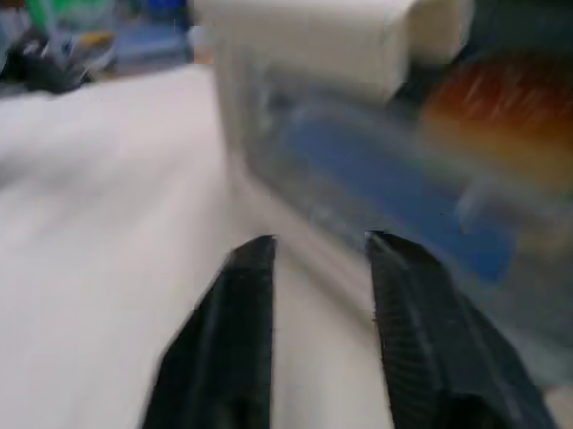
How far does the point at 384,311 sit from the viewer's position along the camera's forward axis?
0.261 ft

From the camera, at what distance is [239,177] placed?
0.322 meters

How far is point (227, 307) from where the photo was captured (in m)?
0.071

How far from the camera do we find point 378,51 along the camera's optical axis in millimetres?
133

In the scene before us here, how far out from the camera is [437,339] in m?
0.063

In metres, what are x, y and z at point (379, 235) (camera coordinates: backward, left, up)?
(-0.092, -0.018, -0.004)

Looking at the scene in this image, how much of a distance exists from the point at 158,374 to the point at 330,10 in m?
0.119

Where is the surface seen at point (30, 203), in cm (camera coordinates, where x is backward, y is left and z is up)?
(-38.3, 20.8, 0.9)

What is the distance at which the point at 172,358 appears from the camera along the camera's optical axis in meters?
0.067

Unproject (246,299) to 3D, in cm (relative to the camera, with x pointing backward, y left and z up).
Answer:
(-7.2, 0.6, -1.3)

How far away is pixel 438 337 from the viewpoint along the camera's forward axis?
63 mm

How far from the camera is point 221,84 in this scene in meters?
0.292

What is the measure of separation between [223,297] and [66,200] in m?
0.356

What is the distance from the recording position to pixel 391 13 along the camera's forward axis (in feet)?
0.409
